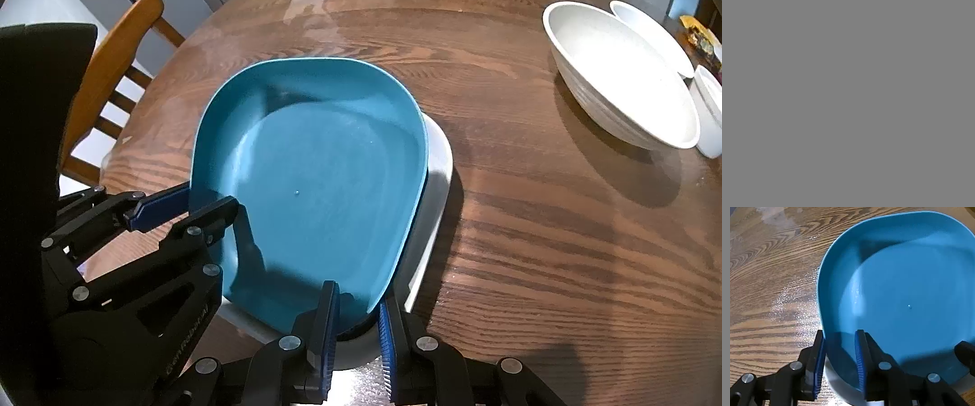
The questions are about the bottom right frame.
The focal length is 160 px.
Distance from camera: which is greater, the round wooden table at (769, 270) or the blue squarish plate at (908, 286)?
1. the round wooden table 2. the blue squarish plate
1.
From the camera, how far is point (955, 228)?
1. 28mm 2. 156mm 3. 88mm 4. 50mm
3.
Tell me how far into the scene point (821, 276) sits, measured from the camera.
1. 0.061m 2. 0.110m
2.
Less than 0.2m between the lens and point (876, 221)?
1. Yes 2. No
1.
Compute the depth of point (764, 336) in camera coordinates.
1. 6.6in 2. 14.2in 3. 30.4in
1.
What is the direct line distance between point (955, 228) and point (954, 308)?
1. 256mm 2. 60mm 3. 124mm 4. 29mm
2.
